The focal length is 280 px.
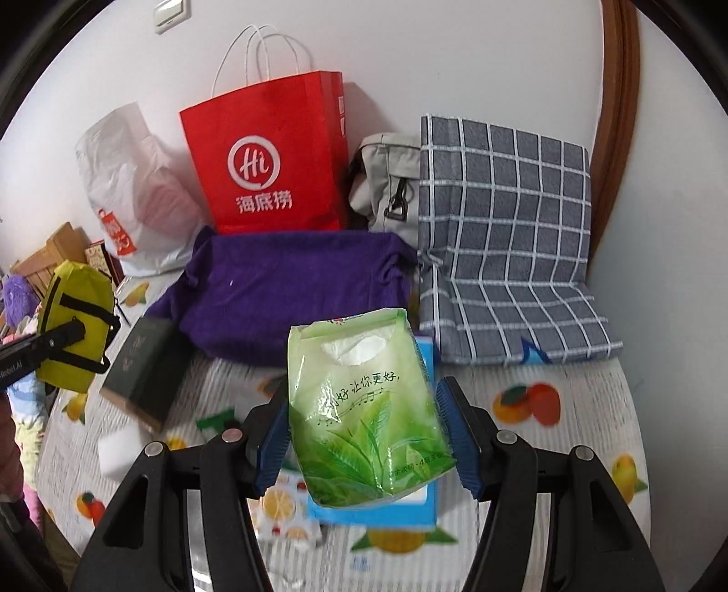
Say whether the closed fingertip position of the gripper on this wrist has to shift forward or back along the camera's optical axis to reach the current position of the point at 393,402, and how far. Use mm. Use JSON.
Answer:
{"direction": "back", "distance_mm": 32}

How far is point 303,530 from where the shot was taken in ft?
0.523

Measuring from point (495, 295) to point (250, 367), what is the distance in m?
0.311

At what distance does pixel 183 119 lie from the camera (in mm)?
276

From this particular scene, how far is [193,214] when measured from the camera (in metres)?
0.407

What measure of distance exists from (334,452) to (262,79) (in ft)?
1.719

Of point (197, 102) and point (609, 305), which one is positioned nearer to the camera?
point (197, 102)

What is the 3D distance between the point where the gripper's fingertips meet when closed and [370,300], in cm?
22.2

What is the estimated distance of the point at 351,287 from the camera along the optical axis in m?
0.367

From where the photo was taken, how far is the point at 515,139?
0.272m

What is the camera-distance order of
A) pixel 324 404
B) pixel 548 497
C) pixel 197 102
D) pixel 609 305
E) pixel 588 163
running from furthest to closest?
pixel 609 305 → pixel 197 102 → pixel 588 163 → pixel 548 497 → pixel 324 404

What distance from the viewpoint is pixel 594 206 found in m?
0.398

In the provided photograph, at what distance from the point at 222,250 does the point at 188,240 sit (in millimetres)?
76

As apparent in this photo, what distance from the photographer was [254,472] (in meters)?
0.061

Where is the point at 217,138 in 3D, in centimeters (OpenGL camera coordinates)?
(-21.9, 24.6, -30.5)

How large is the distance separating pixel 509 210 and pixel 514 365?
0.189 meters

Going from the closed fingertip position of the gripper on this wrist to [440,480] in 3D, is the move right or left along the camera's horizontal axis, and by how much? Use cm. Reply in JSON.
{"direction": "right", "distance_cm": 6.1}

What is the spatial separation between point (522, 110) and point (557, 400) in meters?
0.451

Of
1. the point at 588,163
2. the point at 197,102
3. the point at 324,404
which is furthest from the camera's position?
the point at 197,102

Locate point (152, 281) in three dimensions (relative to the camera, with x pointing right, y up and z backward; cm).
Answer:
(-41.5, 5.4, -41.5)

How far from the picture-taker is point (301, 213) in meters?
0.395

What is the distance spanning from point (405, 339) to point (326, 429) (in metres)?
0.047

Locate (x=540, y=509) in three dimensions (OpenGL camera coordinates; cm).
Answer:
(15.6, -18.2, -17.1)

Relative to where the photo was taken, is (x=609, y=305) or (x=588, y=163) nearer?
(x=588, y=163)

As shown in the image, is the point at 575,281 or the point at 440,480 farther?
the point at 575,281

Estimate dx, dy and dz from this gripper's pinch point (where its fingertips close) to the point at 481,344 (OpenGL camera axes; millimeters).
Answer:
(114, 0, -143)

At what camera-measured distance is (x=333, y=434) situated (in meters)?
0.091
